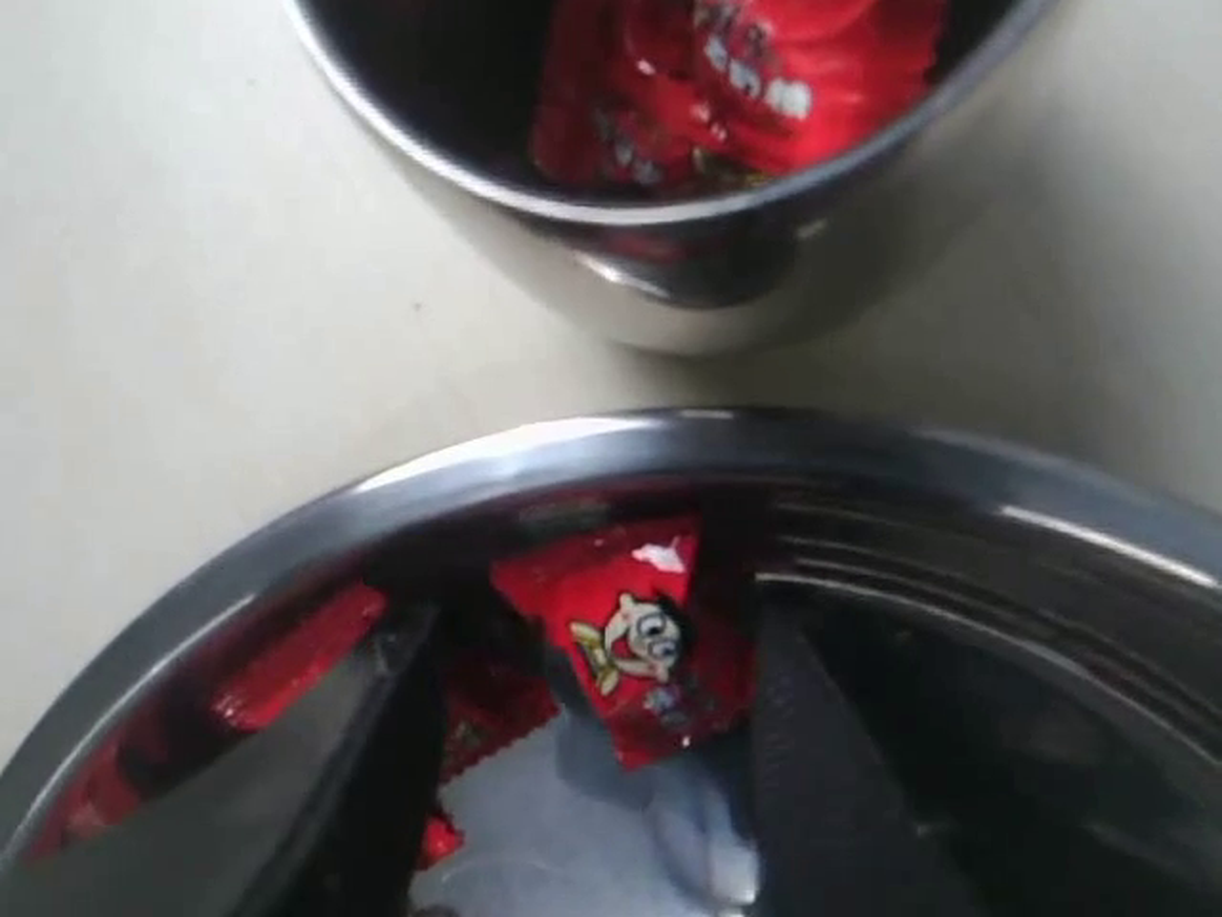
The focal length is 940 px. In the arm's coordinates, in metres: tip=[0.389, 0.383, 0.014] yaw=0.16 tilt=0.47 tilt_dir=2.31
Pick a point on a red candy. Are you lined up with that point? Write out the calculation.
Red candy: at (659, 663)
Spot straight below the gripper: (603, 671)
Offset right in the picture ≈ 0.006 m
Offset up in the picture ≈ 0.001 m
Picture right, in the arm's axes = (cos(yaw), sin(yaw)) = (cos(0.16), sin(0.16)) = (0.987, 0.159)
Picture up, in the arm's axes = (-sin(yaw), cos(yaw)) = (-0.159, 0.987)
Move = offset right × picture right + offset up × picture up = 0.006 × (0.987, 0.159) + 0.001 × (-0.159, 0.987) = (0.006, 0.002) m
Target = tip + move = (0.389, 0.383) + (0.006, 0.002) = (0.395, 0.385) m
Length of the move = √(0.006² + 0.002²) = 0.006 m
Lined up (within 0.02 m)? 0.006 < 0.02, so yes
